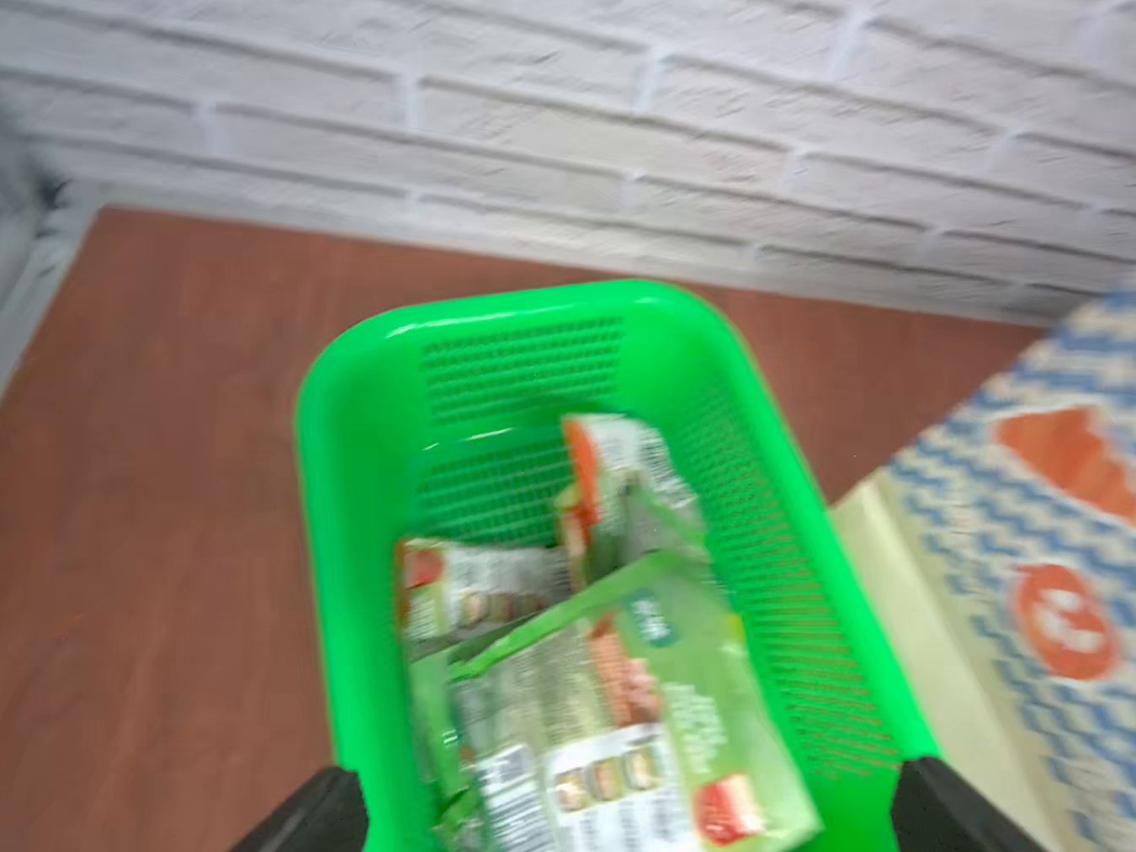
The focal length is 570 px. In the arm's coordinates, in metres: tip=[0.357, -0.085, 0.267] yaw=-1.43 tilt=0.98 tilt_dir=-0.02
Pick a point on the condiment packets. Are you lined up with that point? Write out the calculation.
Condiment packets: at (610, 725)
Where the gripper would land if it went straight down: (539, 780)
Offset right in the picture ≈ 0.030 m
Offset up in the picture ≈ 0.021 m
Picture right, in the arm's axes = (cos(yaw), sin(yaw)) = (cos(-1.43), sin(-1.43)) = (0.140, -0.990)
Picture up, in the arm's axes = (-sin(yaw), cos(yaw)) = (0.990, 0.140)
Move = offset right × picture right + offset up × picture up = 0.030 × (0.140, -0.990) + 0.021 × (0.990, 0.140) = (0.025, -0.027) m
Target = tip + move = (0.357, -0.085) + (0.025, -0.027) = (0.382, -0.112) m
Distance to move = √(0.025² + (-0.027)²) = 0.037 m
Lined up (within 0.02 m)? 0.037 ≥ 0.02, so no
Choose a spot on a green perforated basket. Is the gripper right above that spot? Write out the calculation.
Green perforated basket: at (328, 550)
Where the gripper would land if it went straight down: (539, 780)
Offset right in the picture ≈ -0.105 m
Offset up in the picture ≈ 0.088 m
Picture right, in the arm's axes = (cos(yaw), sin(yaw)) = (cos(-1.43), sin(-1.43)) = (0.140, -0.990)
Picture up, in the arm's axes = (-sin(yaw), cos(yaw)) = (0.990, 0.140)
Move = offset right × picture right + offset up × picture up = -0.105 × (0.140, -0.990) + 0.088 × (0.990, 0.140) = (0.072, 0.116) m
Target = tip + move = (0.357, -0.085) + (0.072, 0.116) = (0.429, 0.031) m
Distance to move = √(0.072² + 0.116²) = 0.137 m
Lined up (within 0.02 m)? 0.137 ≥ 0.02, so no
